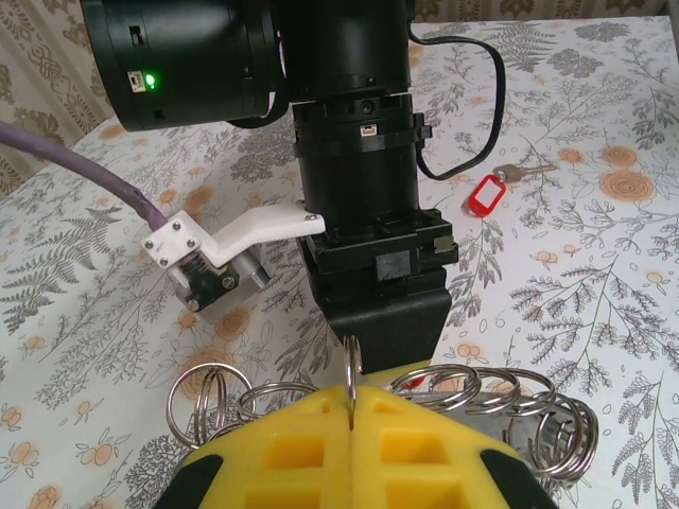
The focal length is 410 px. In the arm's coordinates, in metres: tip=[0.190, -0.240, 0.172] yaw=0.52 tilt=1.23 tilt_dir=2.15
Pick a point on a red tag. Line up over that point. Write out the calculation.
Red tag: at (489, 191)
Spot straight below the gripper: below the picture
Gap right in the picture ~ 0.097 m
Gap up in the picture ~ 0.243 m
Picture right, in the arm's axes = (cos(yaw), sin(yaw)) = (cos(0.52), sin(0.52)) = (0.868, 0.497)
Picture up, in the arm's axes = (-sin(yaw), cos(yaw)) = (-0.497, 0.868)
Move = gap right * picture right + gap up * picture up = 0.097 * (0.868, 0.497) + 0.243 * (-0.497, 0.868) = (-0.037, 0.259) m
Goal = tip + move = (0.190, -0.240) + (-0.037, 0.259) = (0.153, 0.019) m
Length of the move = sqrt((-0.037)**2 + 0.259**2) = 0.262 m
Lined up before the move (within 0.02 m)? 0.262 >= 0.02, so no
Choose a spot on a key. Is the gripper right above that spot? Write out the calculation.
Key: at (510, 174)
Spot straight below the gripper: below the picture
Gap right in the picture ~ 0.123 m
Gap up in the picture ~ 0.269 m
Picture right, in the arm's axes = (cos(yaw), sin(yaw)) = (cos(0.52), sin(0.52)) = (0.868, 0.497)
Picture up, in the arm's axes = (-sin(yaw), cos(yaw)) = (-0.497, 0.868)
Move = gap right * picture right + gap up * picture up = 0.123 * (0.868, 0.497) + 0.269 * (-0.497, 0.868) = (-0.027, 0.295) m
Goal = tip + move = (0.190, -0.240) + (-0.027, 0.295) = (0.163, 0.055) m
Length of the move = sqrt((-0.027)**2 + 0.295**2) = 0.296 m
Lined up (within 0.02 m)? 0.296 >= 0.02, so no
